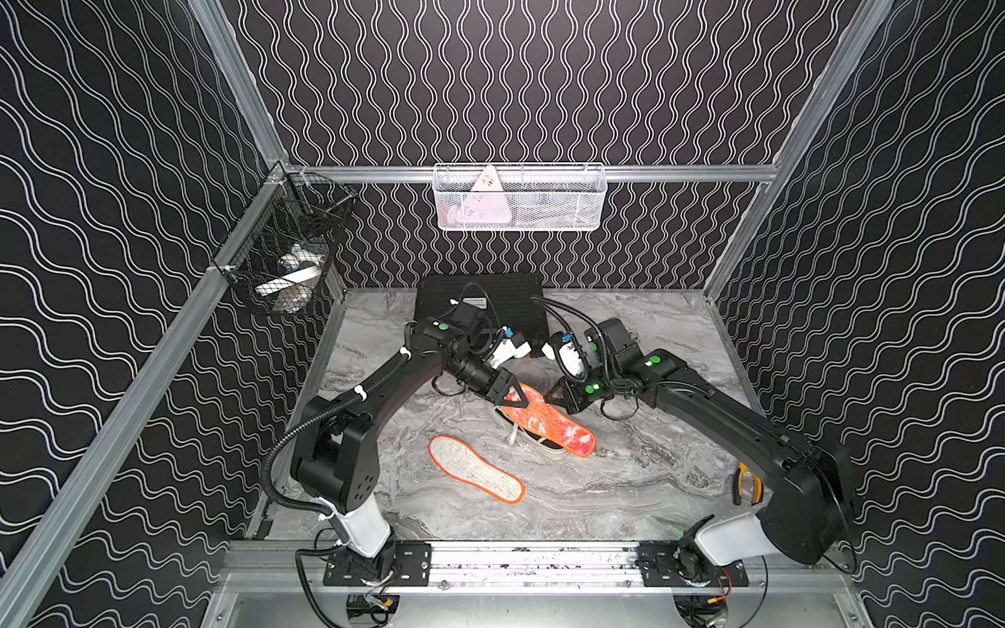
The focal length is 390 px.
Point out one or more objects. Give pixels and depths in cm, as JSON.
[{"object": "white insole orange edge", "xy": [456, 457], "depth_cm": 89.1}, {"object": "black wire basket", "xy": [278, 261], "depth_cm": 85.4}, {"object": "white items in black basket", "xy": [299, 270], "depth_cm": 76.4}, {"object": "pink triangular card", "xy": [495, 208], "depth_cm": 88.9}, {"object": "white wire basket", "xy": [484, 196], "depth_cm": 94.1}]
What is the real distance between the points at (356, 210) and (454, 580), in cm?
91.9
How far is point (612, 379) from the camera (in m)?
0.631
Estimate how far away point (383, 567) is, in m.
0.663
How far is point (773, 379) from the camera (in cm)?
98.1
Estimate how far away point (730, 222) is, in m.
1.079
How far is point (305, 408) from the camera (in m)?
0.472
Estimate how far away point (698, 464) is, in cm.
88.7
